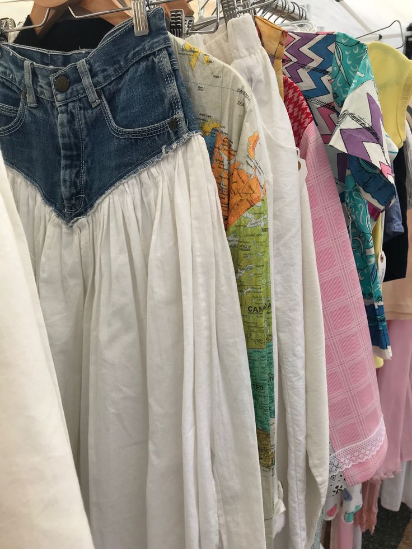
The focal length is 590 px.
Q1. Please estimate how far the jean belt loop at 88,83 lies from the map print garment at 240,223.
A1. 30.4 cm

Q2. I'd like to know how much farther the black garment at 66,35 is than the map print garment at 240,223 from where the camera is.
A2. 14.4 cm

Q3. how far away is the jean belt loop at 88,83 from the camera in this shot
A3. 86.8 cm

Q4. What's the distance from my viewpoint to pixel 73,241?
A4. 92.3 cm

Q5. The sleeve at 360,123 from the black garment at 66,35, distance?
A5. 50.3 cm

Q6. What is the depth value of the pink plaid garment at 339,314?
A6. 98.5 cm

